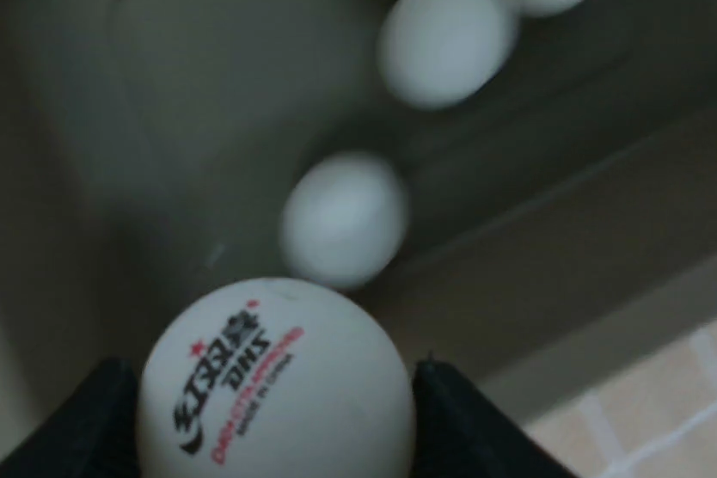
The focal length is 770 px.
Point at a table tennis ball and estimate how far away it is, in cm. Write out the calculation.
Position in the image: (275, 412)
Endpoints: (139, 401), (413, 401)
Size in the image = 413 - 139 = 274 px
Physical size: about 3.6 cm
Depth = focal length * physical size / size in the image = 770 * 3.6 / 274 = 10.1 cm
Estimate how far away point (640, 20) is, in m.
0.286
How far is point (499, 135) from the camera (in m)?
0.281
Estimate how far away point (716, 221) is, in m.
0.212
